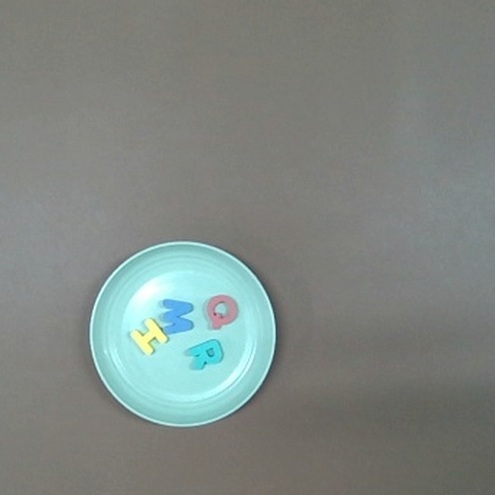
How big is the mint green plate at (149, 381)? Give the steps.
True span ≈ 20.1 cm
Edges: (90, 334), (276, 334)
Span in pixels = 276 - 90 = 186 px
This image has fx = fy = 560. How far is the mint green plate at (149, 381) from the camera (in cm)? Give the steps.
Depth = focal length · true span / span in pixels = 560 · 20.1 / 186 = 60.5 cm
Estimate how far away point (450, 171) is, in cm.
60.4
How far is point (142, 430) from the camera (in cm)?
63.5
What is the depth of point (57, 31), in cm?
60.8
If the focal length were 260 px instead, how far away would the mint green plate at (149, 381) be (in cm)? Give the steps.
Depth = focal length · true span / span in pixels = 260 · 20.1 / 186 = 28.1 cm
